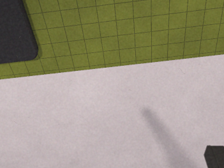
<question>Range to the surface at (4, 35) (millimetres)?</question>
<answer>260</answer>
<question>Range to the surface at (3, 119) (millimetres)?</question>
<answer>344</answer>
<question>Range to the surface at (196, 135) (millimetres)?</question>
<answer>380</answer>
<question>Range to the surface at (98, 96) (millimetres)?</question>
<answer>327</answer>
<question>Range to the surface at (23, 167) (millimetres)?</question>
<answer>411</answer>
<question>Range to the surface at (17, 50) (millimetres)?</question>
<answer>270</answer>
